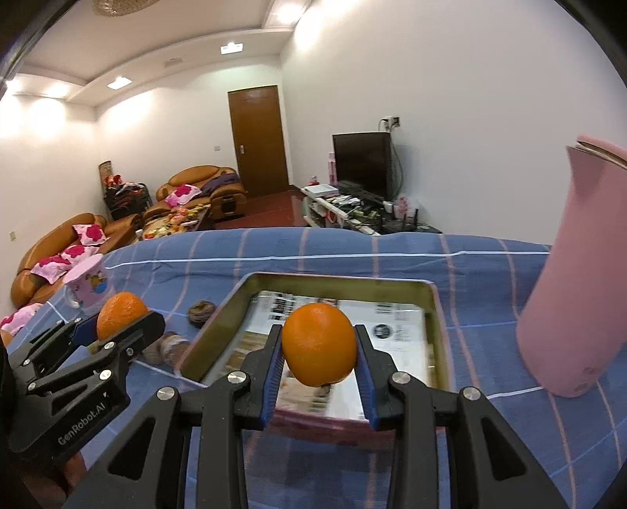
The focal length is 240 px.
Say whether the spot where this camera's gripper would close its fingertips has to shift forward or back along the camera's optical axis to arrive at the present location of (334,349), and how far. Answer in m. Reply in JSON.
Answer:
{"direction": "back", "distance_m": 0.036}

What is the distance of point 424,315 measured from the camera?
0.780 feet

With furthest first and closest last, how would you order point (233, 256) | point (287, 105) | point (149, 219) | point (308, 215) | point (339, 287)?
point (287, 105)
point (149, 219)
point (308, 215)
point (233, 256)
point (339, 287)

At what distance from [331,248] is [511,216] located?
3.259 ft

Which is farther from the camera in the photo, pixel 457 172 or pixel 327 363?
pixel 457 172

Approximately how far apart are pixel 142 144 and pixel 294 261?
15.202 ft

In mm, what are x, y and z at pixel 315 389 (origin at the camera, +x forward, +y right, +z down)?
(185, 0, 101)

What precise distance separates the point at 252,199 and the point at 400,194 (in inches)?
128.16

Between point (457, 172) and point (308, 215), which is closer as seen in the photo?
point (457, 172)

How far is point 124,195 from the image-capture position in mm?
2882

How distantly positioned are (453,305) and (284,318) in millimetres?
193

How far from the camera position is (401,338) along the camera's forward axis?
0.731ft

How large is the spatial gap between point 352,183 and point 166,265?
1731 millimetres

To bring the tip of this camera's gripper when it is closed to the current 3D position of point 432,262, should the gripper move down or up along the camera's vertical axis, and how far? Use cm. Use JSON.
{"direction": "up", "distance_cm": 4.5}

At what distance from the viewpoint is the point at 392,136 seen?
4.655 feet

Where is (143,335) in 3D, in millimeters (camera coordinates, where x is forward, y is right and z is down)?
(113, -102, 39)

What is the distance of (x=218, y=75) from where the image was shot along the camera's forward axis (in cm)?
296.1

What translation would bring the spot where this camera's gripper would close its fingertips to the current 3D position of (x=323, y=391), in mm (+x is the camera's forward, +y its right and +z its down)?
(54, 6, 65)

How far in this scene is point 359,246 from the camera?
0.287 m

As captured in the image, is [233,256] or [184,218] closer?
[233,256]

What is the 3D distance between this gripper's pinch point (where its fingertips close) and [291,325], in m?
0.031

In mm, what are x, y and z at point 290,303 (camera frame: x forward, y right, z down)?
(275, -29, 39)

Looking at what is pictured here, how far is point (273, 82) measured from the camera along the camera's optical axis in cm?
334.2

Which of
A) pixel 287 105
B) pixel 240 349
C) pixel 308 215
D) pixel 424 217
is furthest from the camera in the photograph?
pixel 287 105

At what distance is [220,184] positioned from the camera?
323.0 cm

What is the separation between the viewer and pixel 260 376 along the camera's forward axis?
78mm

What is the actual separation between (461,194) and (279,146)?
3743 mm
